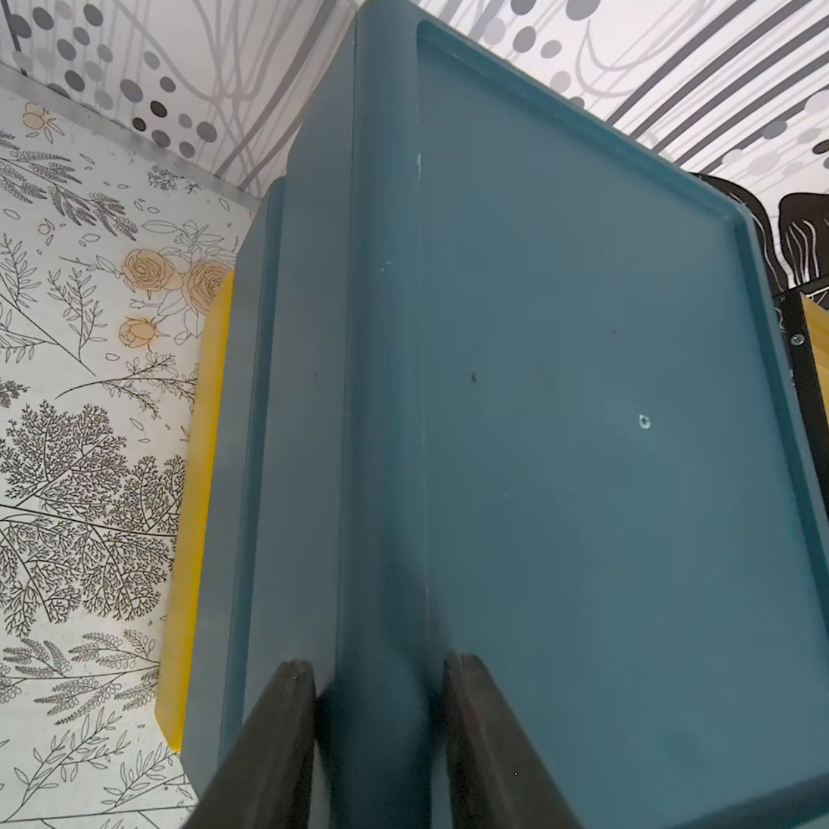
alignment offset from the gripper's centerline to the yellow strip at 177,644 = 8.6 centimetres left and 10.8 centimetres down
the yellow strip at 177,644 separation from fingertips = 16.5 centimetres
